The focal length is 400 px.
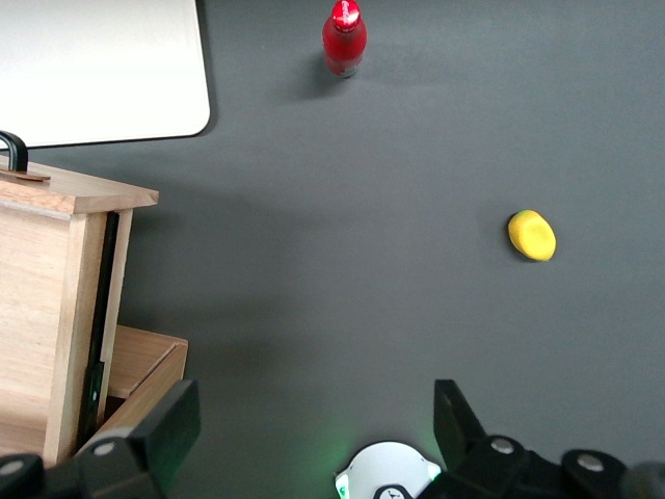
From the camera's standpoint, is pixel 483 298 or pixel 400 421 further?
pixel 400 421

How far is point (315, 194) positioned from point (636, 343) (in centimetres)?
59.8

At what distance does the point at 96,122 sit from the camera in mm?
583

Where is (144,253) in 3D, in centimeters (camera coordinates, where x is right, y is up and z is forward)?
(-30.1, -0.5, 62.5)

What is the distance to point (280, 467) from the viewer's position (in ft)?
2.332

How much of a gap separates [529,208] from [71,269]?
60.4cm

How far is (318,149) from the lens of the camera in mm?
597

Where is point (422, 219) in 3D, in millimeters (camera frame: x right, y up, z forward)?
(132, 47, 622)

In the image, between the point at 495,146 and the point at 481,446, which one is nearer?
the point at 481,446

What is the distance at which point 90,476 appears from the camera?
86mm

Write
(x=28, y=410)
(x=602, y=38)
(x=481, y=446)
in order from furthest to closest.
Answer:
(x=602, y=38)
(x=28, y=410)
(x=481, y=446)

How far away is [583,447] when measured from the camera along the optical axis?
2.346 ft

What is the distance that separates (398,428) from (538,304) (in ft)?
1.049

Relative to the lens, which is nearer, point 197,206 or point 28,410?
point 28,410

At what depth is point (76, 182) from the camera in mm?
393

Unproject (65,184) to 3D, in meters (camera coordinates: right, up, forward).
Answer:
(-0.250, 0.061, 0.366)

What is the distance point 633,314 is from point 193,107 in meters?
0.777

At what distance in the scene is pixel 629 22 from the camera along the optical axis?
56.9cm

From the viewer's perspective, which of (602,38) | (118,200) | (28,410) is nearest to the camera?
(118,200)

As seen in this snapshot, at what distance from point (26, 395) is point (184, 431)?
45.5cm

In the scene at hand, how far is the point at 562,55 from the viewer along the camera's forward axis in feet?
1.891

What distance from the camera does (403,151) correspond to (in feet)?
1.969

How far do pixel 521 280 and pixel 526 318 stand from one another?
6.8cm
